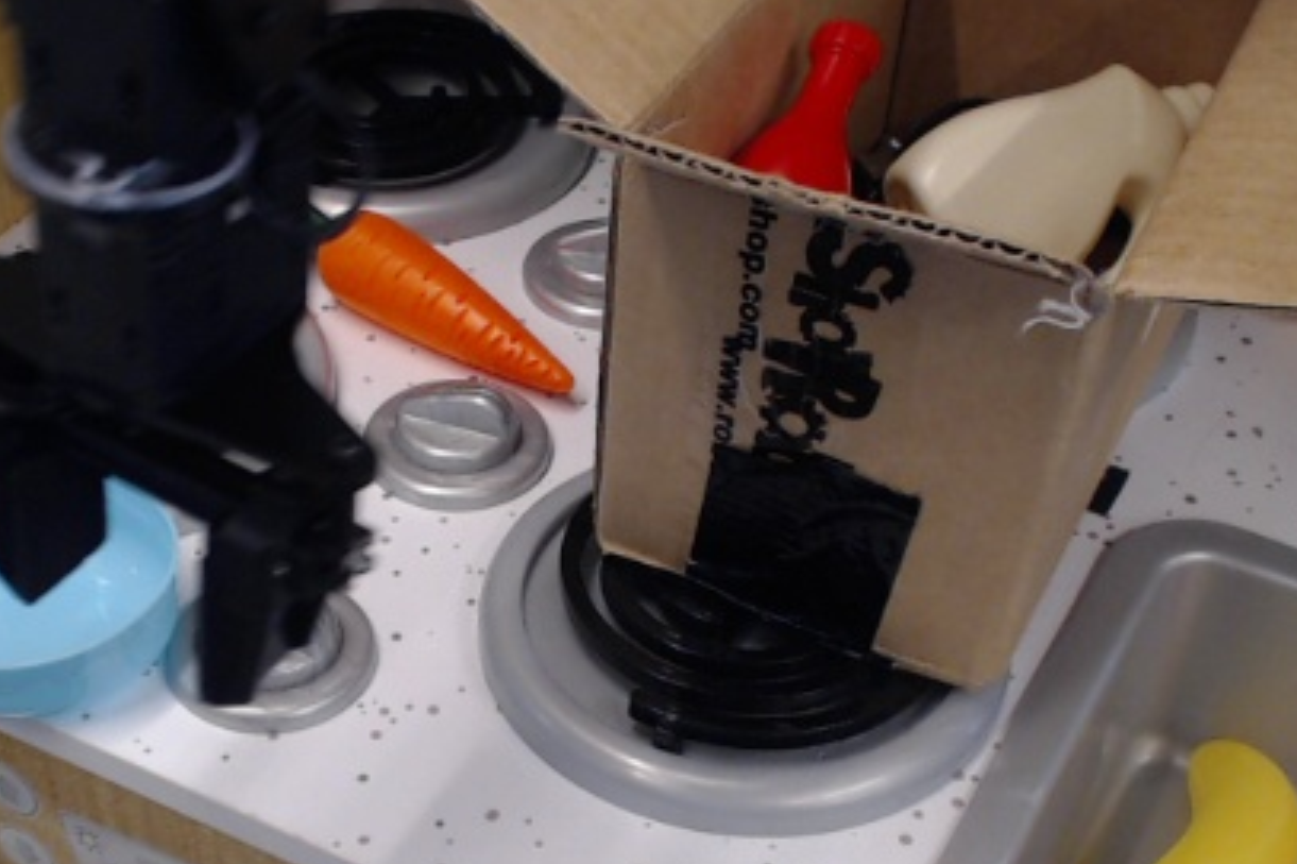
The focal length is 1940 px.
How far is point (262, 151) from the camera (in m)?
0.329
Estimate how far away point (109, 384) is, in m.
0.342
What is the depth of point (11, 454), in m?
0.376
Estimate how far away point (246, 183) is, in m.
0.329
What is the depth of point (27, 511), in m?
0.389
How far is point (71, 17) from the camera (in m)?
0.294
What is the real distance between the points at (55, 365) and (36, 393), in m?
0.022
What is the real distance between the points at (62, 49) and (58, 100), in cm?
0.9
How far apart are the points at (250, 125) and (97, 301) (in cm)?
3.9
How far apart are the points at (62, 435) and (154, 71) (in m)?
0.095
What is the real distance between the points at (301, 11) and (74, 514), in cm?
13.3
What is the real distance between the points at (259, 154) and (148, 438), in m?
0.061
